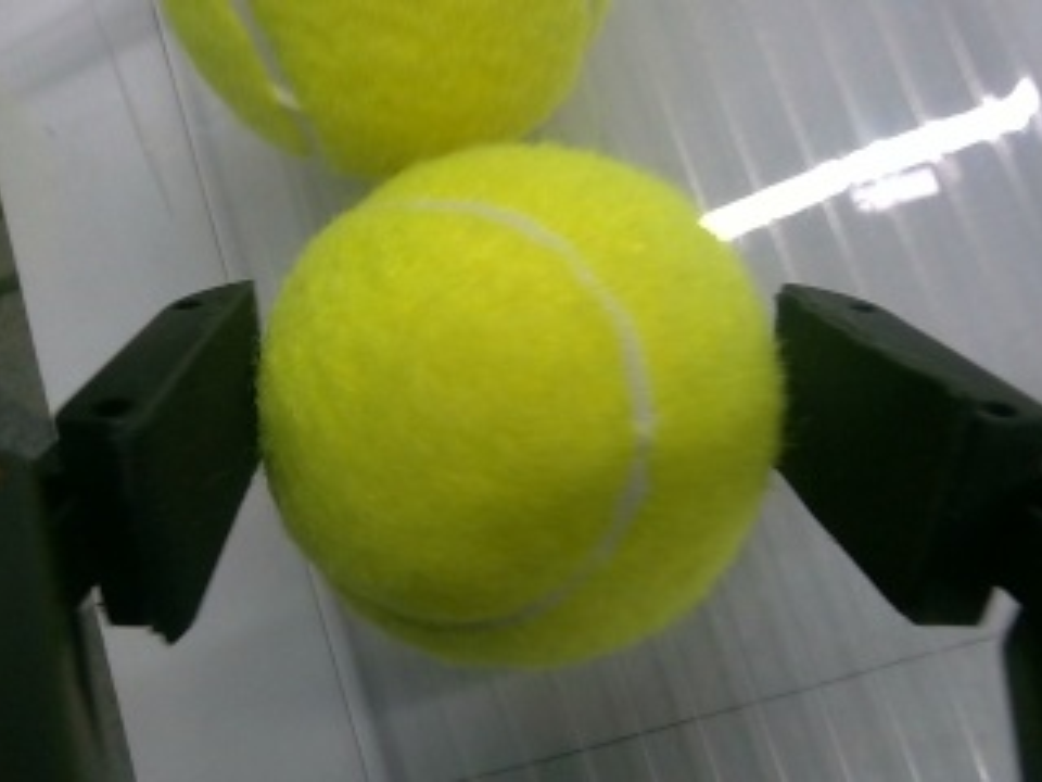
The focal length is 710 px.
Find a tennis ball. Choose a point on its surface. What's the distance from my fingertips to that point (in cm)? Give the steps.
Where the fingertips would meet: pixel (499, 360), depth ≈ 10.8 cm
Tennis ball: pixel (376, 83), depth ≈ 8.8 cm
Ahead = object depth − fingertip depth = 8.8 − 10.8 = -2.0 cm
Right of the fingertips ≈ -1.6 cm
Down from the fingertips ≈ -3.4 cm
Total distance = √(ahead² + right² + down²) = √((-2.0)² + (-1.6)² + (-3.4)²) = 4.3 cm
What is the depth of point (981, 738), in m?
0.116
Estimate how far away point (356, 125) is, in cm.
9.0
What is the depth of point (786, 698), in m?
0.120
